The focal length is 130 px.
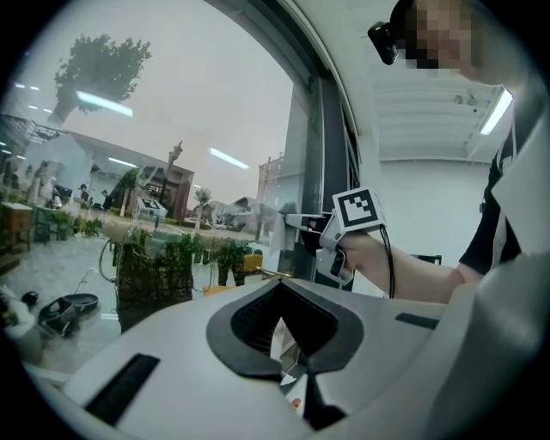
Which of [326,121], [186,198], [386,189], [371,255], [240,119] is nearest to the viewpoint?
[371,255]

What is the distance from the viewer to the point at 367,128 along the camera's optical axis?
4.143ft

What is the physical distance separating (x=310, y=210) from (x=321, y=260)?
0.443 metres

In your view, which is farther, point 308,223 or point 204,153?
point 204,153

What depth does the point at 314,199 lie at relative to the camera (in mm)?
630

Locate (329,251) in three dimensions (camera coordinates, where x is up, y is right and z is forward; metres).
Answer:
(-0.058, 0.090, 0.206)

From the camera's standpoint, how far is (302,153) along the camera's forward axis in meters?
0.707

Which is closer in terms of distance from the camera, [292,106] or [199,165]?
[199,165]

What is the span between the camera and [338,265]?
0.665 feet

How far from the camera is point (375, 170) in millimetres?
1233

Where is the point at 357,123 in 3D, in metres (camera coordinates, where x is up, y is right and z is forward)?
(1.135, 0.987, 1.206)

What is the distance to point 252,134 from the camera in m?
0.513

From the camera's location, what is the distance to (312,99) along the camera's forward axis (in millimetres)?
741

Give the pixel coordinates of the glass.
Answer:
(172, 104)

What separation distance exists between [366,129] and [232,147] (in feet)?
5.871

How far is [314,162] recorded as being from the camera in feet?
2.182

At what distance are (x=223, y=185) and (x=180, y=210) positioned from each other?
16.7cm

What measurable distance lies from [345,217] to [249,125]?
56.4cm
